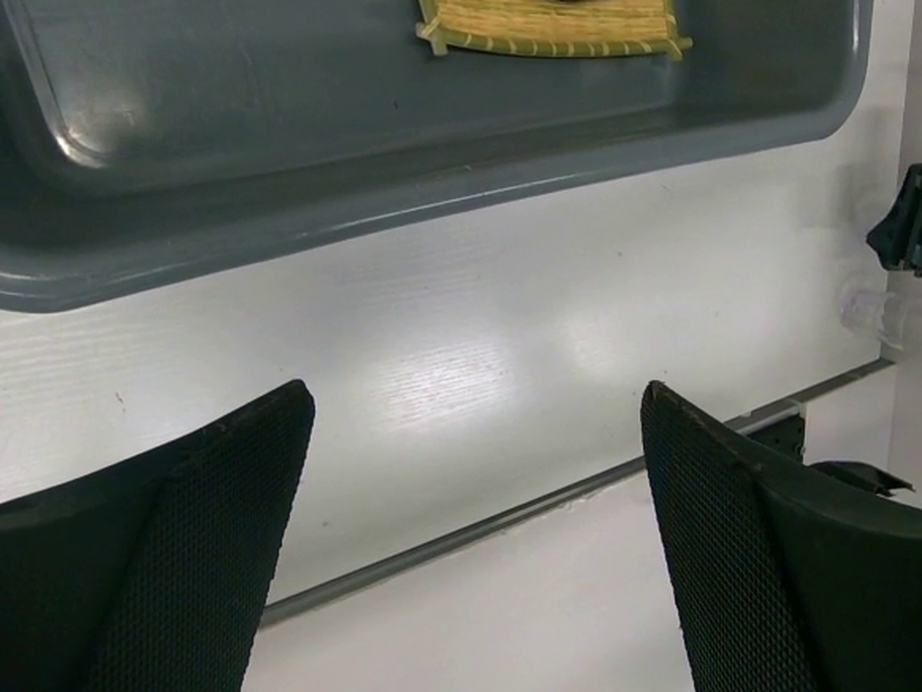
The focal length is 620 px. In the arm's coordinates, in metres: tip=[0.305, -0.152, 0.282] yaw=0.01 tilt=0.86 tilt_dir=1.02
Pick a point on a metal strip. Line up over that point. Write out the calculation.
Metal strip: pixel (316, 597)
Spot straight below the gripper: (258, 274)
Offset right in the image: about 0.026 m
Offset up in the image: about -0.231 m
Image right, in the arm's axes = (cos(yaw), sin(yaw)) = (cos(0.01), sin(0.01)) = (1.000, 0.010)
Image up, in the arm's axes = (-sin(yaw), cos(yaw)) = (-0.010, 1.000)
Move = offset right * image right + offset up * image up = 0.026 * (1.000, 0.010) + (-0.231) * (-0.010, 1.000) = (0.028, -0.231) m
New position = tip + move = (0.305, -0.152) + (0.028, -0.231) = (0.333, -0.383) m
Distance to move = sqrt(0.028^2 + (-0.231)^2) = 0.233 m
Lined up to begin with (within 0.02 m)? 0.233 >= 0.02, so no
